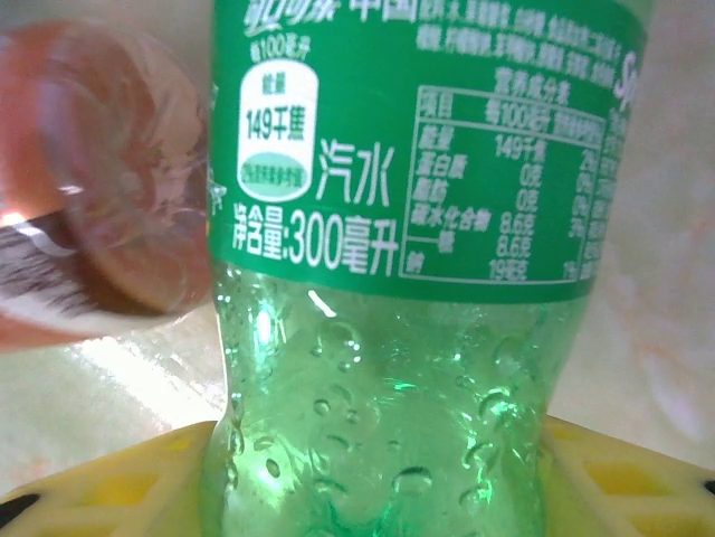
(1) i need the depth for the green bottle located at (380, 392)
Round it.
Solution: ~7 centimeters
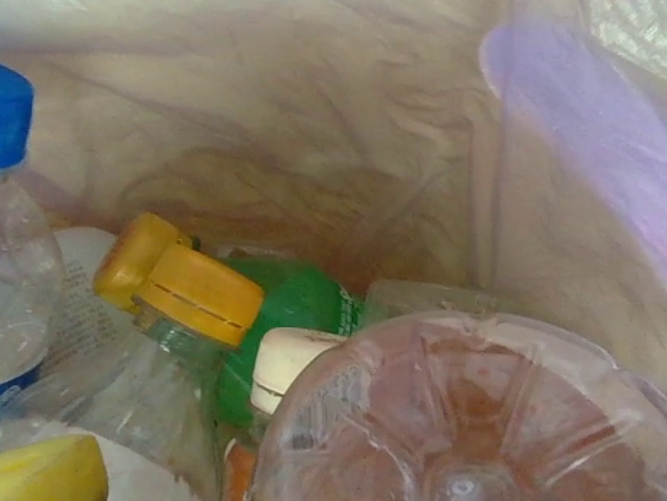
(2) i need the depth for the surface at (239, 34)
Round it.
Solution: ~14 centimeters
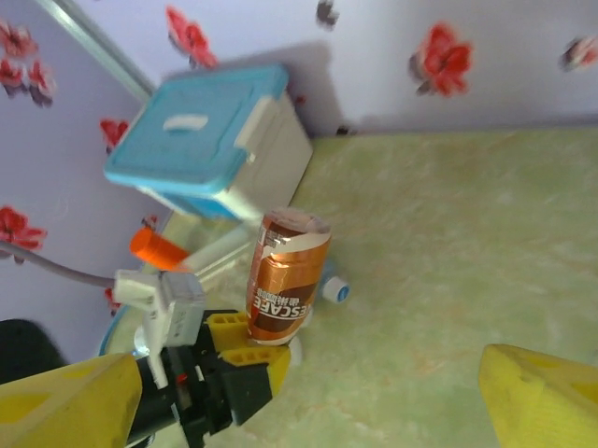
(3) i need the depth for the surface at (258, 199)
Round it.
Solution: ~57 centimeters
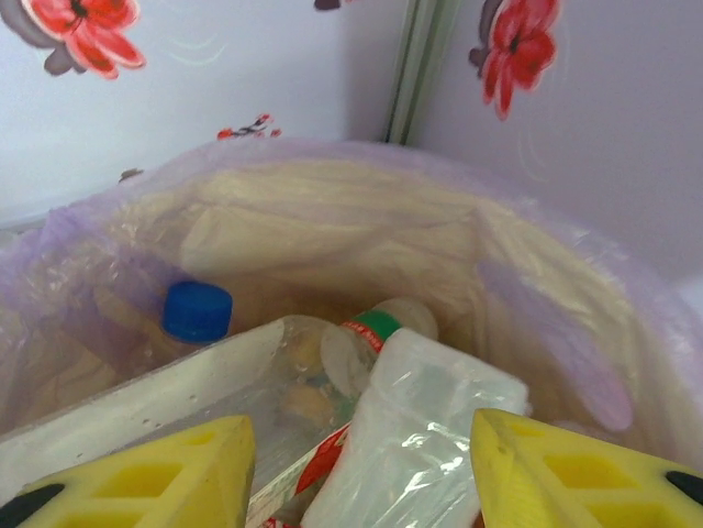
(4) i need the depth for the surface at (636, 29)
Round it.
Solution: ~23 centimeters
